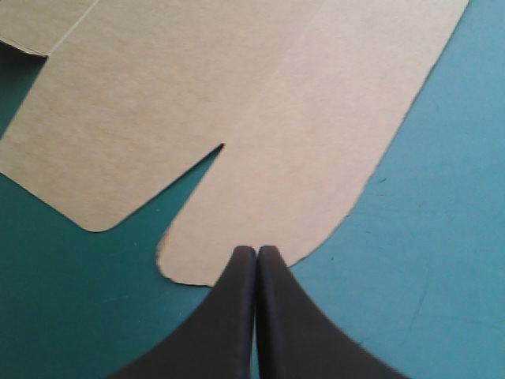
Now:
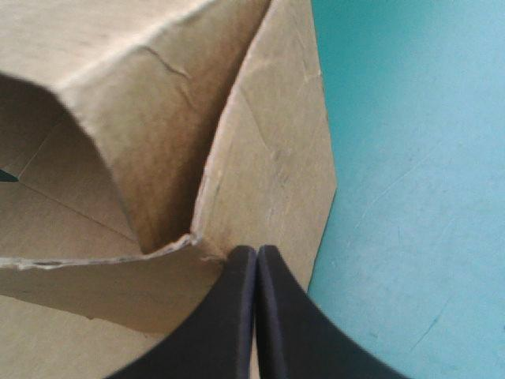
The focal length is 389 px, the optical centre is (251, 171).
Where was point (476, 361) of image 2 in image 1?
[371, 37]
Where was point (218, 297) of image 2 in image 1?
on the gripper
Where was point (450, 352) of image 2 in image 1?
[353, 37]
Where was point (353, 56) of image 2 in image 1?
out of view
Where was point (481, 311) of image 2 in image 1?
[367, 13]
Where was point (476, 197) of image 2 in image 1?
out of view
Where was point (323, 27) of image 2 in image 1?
out of view
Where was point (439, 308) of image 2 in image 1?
[340, 17]
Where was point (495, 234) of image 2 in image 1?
out of view
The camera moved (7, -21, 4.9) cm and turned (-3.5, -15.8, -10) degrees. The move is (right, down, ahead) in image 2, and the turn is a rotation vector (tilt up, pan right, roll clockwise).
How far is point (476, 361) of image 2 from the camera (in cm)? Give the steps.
Same point in image 1: (371, 37)
Lens distortion: small
Without the rotation = (371, 37) rotated by (3.5, 15.8, 10) degrees = (537, 25)
Parallax in y = 25 - 361 = -336 px
Pixels from centre = 25 - 171 = -146 px
Depth = (focal length * move down - pixels from centre * move ahead) / parallax = (389 * (-21) - (-146) * 4.9) / (-336) = (-8169 - (-715.4)) / (-336) = -7453.6 / (-336) = 22.2 cm
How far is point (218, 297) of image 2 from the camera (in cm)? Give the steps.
Same point in image 1: it moves with the camera, so can't triangulate
Estimated depth ~ 8.7 cm
